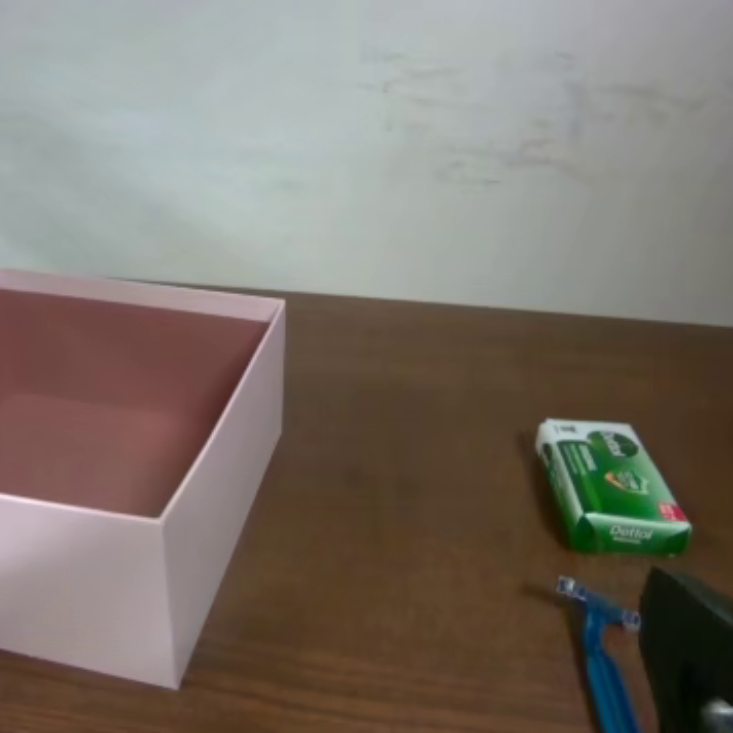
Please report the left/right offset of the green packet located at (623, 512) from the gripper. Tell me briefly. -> Looks like 16.9 cm right.
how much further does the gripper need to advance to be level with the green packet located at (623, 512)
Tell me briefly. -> Something like 20.4 cm.
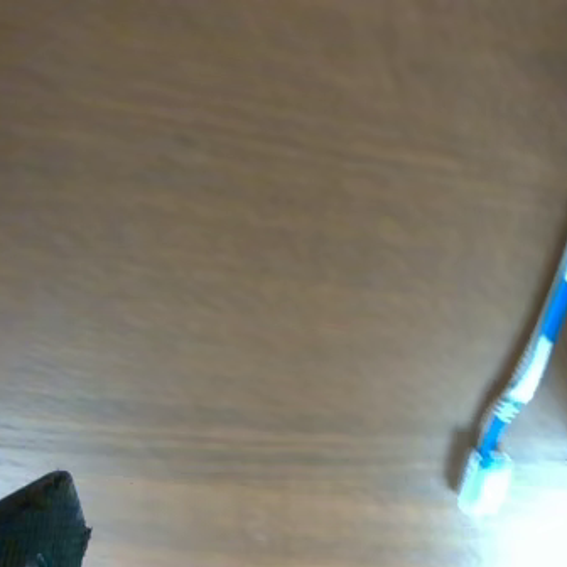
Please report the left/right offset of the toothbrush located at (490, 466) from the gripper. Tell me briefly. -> Looks like 7.9 cm right.
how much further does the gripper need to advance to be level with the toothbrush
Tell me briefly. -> Something like 16.9 cm.
